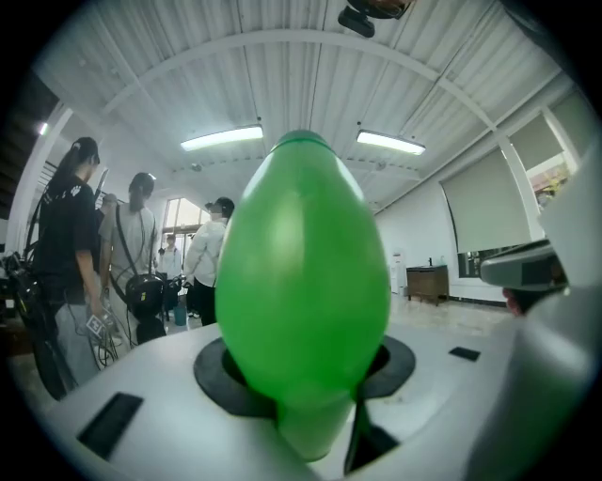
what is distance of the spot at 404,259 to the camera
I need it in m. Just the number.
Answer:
3.64
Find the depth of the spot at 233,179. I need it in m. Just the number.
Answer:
3.04
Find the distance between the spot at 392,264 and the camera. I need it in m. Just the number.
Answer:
3.92
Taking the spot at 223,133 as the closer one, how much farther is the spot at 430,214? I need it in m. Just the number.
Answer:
1.33
